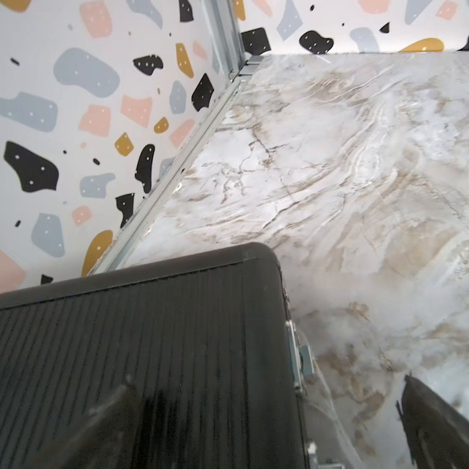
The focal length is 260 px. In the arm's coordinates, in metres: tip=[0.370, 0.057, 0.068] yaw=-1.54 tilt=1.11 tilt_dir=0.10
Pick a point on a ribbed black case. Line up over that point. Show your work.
Ribbed black case: at (13, 360)
Spot straight below the gripper: (271, 394)
Gap right in the image ≈ -0.118 m
Gap up in the image ≈ 0.016 m
Image right, in the arm's axes = (cos(yaw), sin(yaw)) = (cos(-1.54), sin(-1.54)) = (0.031, -1.000)
Image up, in the arm's axes = (-sin(yaw), cos(yaw)) = (1.000, 0.031)
Move = gap right × image right + gap up × image up = -0.118 × (0.031, -1.000) + 0.016 × (1.000, 0.031) = (0.012, 0.118) m
Goal = tip + move = (0.370, 0.057) + (0.012, 0.118) = (0.382, 0.175) m
Length of the move = √(0.012² + 0.118²) = 0.119 m
Lined up to begin with (within 0.02 m)? 0.119 ≥ 0.02, so no
